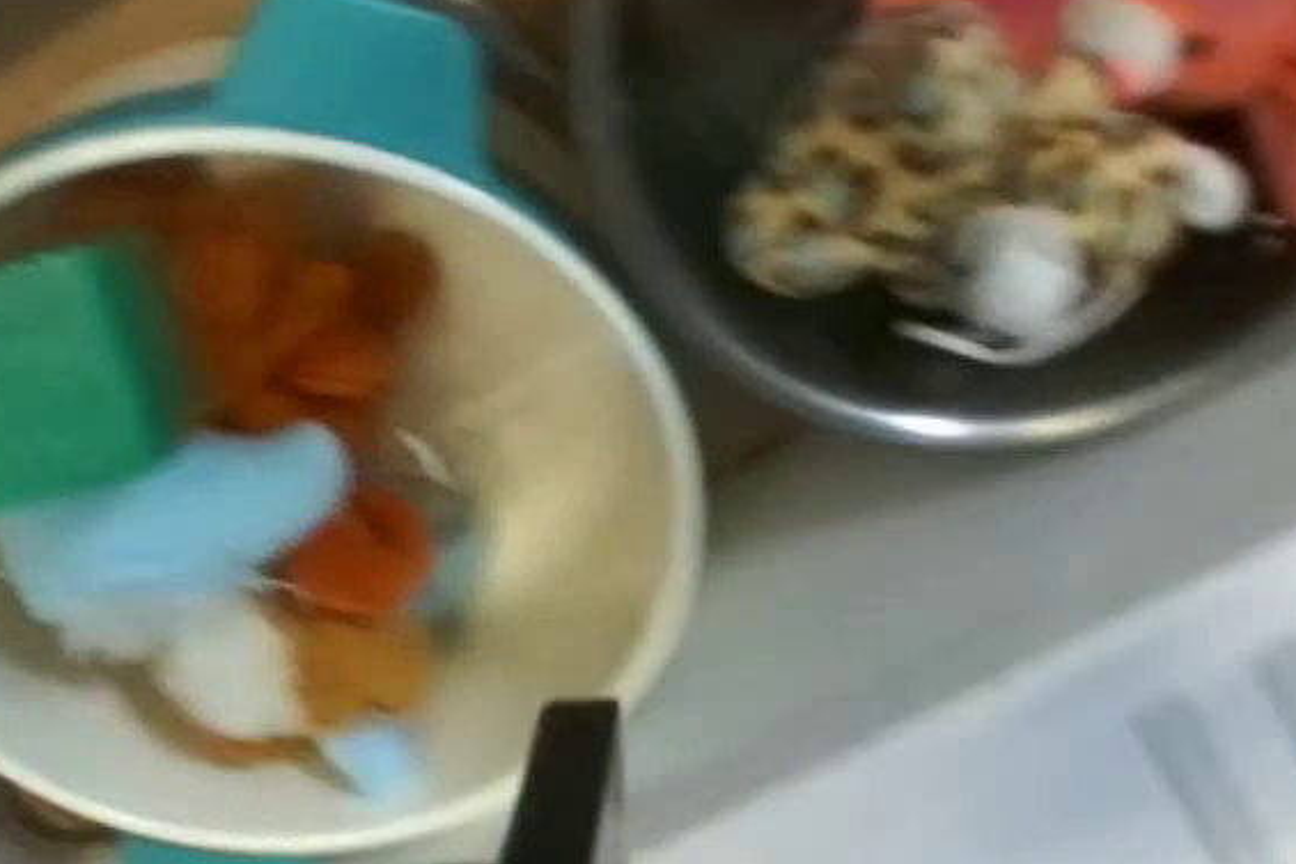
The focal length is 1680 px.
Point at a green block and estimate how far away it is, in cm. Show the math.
Position in the image: (33, 363)
Opposite edges: (7, 265), (62, 495)
Size in pixels = sqrt((62 - 7)^2 + (495 - 265)^2) = 236 px
True size: about 3.1 cm
Distance = focal length * true size / size in pixels = 1680 * 3.1 / 236 = 22.1 cm
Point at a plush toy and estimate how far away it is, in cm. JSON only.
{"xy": [1244, 30], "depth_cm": 23.6}
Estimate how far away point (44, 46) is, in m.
0.264
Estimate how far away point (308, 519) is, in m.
0.258
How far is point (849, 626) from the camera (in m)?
0.268
